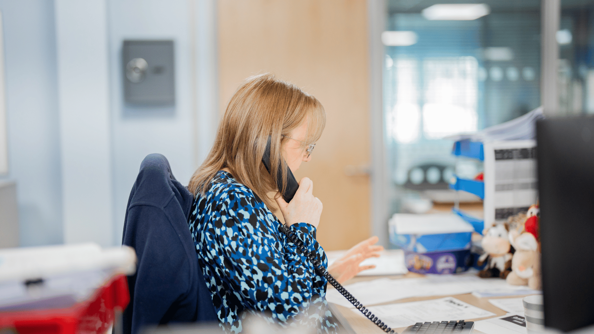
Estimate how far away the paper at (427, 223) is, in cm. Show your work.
Edge pixels: (394, 225), (471, 224)
Real size ≈ 26.9 cm
Size in the image = sqrt((471 - 394)^2 + (225 - 224)^2) = 77 px
Focal length ≈ 420 px
Distance from the camera = focal length * real size / size in the image = 420 * 26.9 / 77 = 146.7 cm
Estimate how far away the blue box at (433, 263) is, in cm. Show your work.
Edge pixels: (405, 262), (470, 261)
Real size ≈ 21.8 cm
Size in the image = sqrt((470 - 405)^2 + (262 - 261)^2) = 65 px
Distance from the camera = focal length * real size / size in the image = 420 * 21.8 / 65 = 140.9 cm
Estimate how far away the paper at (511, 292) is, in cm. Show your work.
Edge pixels: (473, 295), (540, 290)
Real size ≈ 19.2 cm
Size in the image = sqrt((540 - 473)^2 + (295 - 290)^2) = 67 px
Distance from the camera = focal length * real size / size in the image = 420 * 19.2 / 67 = 120.4 cm
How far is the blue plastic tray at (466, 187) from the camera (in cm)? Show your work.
Edge pixels: (449, 185), (484, 197)
Real size ≈ 13.8 cm
Size in the image = sqrt((484 - 449)^2 + (197 - 185)^2) = 37 px
Distance from the camera = focal length * real size / size in the image = 420 * 13.8 / 37 = 156.6 cm
